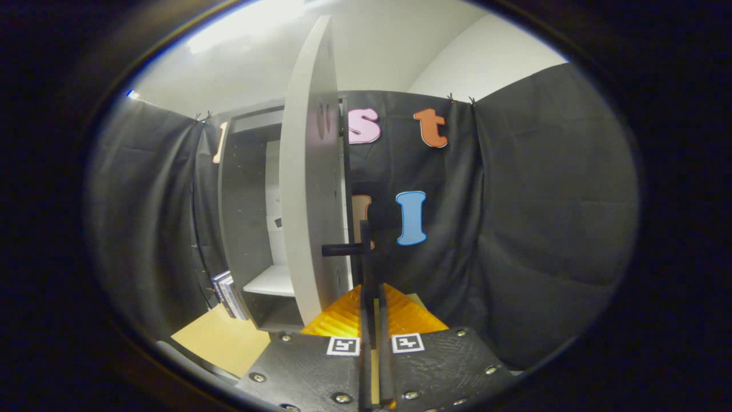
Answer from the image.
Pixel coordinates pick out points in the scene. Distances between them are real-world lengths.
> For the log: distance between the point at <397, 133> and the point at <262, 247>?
41.7 centimetres
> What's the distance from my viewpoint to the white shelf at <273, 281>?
24.8 centimetres
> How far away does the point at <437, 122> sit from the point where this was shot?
43.0 centimetres
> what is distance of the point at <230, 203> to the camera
22.0 centimetres
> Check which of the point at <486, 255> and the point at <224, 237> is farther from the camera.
the point at <486, 255>
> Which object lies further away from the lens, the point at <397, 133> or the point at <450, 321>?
the point at <450, 321>
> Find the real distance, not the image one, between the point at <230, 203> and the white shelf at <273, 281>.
15.1 centimetres
